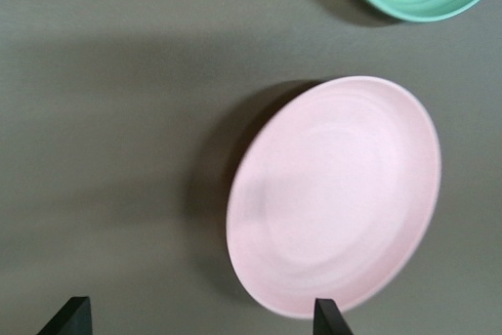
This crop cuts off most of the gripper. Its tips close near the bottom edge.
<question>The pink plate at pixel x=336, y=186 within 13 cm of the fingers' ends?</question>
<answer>No</answer>
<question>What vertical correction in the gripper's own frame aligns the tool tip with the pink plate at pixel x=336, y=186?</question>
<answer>Up by 4.2 cm</answer>
